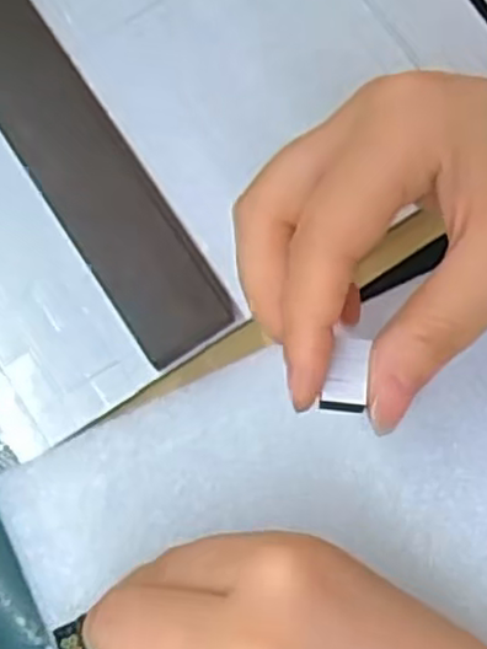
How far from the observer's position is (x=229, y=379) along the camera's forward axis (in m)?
0.275

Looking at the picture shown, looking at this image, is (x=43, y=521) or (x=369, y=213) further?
(x=43, y=521)

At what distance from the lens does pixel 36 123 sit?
0.963ft

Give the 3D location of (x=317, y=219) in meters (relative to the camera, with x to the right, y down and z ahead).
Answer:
(0.018, -0.025, 0.205)

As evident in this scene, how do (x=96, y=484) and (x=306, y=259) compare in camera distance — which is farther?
(x=96, y=484)

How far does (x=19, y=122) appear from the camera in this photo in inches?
11.51

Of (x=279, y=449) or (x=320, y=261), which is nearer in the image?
(x=320, y=261)

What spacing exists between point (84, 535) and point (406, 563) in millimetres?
101

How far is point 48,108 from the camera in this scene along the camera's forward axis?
29.6cm

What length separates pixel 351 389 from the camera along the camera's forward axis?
21.4cm

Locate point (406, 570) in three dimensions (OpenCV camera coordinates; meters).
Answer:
(0.051, 0.077, 0.262)

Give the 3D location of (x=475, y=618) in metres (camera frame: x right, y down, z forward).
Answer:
(0.072, 0.091, 0.258)

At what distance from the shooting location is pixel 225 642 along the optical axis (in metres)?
0.189

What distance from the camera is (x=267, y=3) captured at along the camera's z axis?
309 mm

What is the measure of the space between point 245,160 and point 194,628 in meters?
0.164

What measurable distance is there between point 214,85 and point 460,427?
14.6cm

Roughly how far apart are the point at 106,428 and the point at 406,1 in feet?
0.610

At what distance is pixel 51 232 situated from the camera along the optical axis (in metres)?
0.289

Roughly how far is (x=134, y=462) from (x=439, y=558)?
0.101 m

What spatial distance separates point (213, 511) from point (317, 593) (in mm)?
81

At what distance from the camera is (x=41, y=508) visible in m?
0.272
